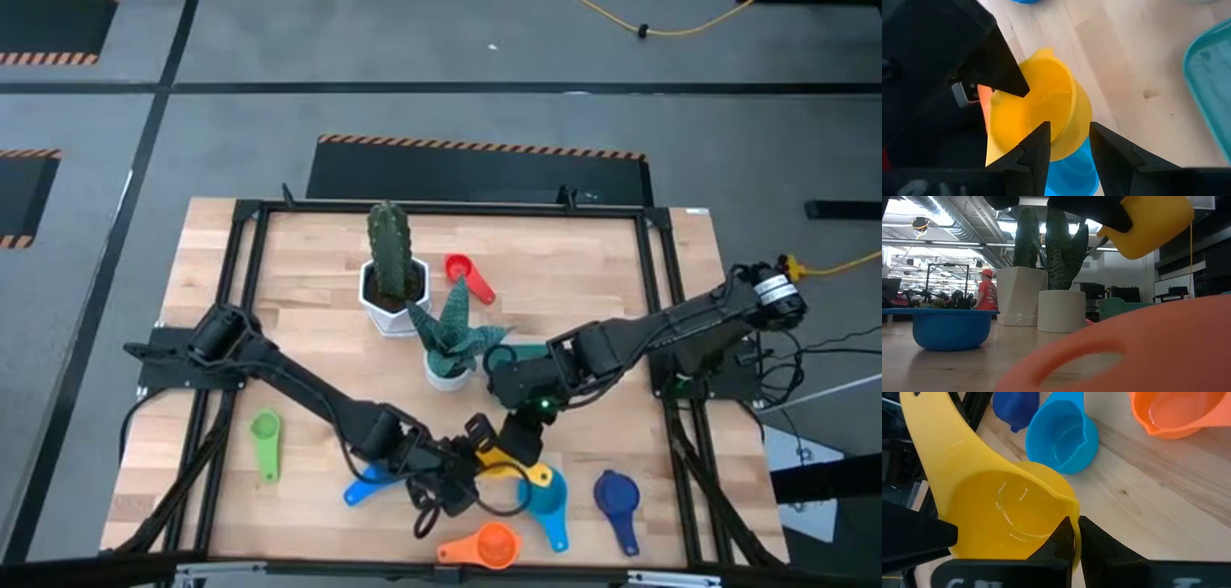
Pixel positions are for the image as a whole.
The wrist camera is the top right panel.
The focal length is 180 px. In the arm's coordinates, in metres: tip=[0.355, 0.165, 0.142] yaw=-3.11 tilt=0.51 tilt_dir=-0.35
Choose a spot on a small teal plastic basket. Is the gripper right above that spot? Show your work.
Small teal plastic basket: at (1209, 82)
Where the gripper would land: (1113, 94)
Offset right in the picture ≈ 0.101 m
Offset up in the picture ≈ 0.021 m
Picture right, in the arm's axes = (cos(yaw), sin(yaw)) = (cos(-3.11), sin(-3.11)) = (-1.000, -0.032)
Picture up, in the arm's axes = (-sin(yaw), cos(yaw)) = (0.032, -1.000)
Move = offset right * picture right + offset up * picture up = 0.101 * (-1.000, -0.032) + 0.021 * (0.032, -1.000) = (-0.100, -0.024) m
Goal = tip + move = (0.355, 0.165) + (-0.100, -0.024) = (0.255, 0.141) m
Distance to move = sqrt((-0.100)^2 + (-0.024)^2) = 0.103 m
Lined up (within 0.02 m)? 0.103 >= 0.02, so no
